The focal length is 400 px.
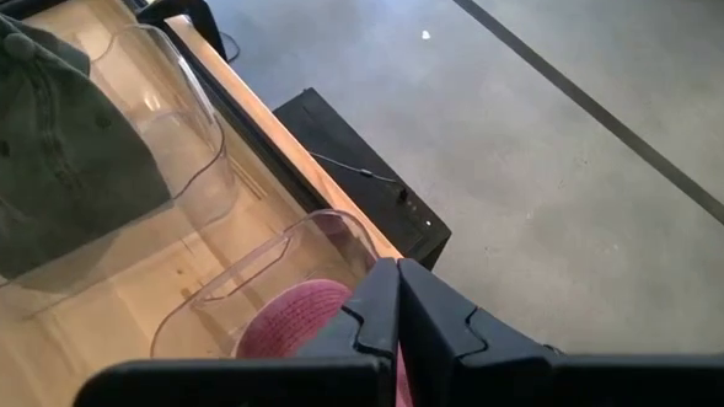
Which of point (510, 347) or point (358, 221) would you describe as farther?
point (358, 221)

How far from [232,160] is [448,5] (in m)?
1.66

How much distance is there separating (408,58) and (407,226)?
1.05 meters

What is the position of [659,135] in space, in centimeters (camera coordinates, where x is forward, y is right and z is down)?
(155.5, 116.8, -26.5)

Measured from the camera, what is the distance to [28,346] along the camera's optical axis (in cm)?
34.5

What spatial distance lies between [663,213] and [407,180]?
0.93 meters

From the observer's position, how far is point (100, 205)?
1.012ft

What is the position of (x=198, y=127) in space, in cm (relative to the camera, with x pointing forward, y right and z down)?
(44.5, -18.3, -8.5)

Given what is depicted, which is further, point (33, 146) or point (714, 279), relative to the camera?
point (714, 279)

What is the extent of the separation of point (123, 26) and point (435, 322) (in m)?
0.58

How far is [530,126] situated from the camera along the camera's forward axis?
1535 mm

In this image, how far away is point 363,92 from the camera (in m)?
1.54

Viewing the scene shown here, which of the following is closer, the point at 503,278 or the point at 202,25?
the point at 202,25

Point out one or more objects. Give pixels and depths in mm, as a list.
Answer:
- maroon hat [295, 321]: 324 mm

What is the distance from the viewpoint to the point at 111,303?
36.5cm

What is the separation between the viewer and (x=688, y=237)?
138.2 centimetres

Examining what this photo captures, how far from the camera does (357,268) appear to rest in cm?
39.2

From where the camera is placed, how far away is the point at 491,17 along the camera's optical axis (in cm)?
175.1
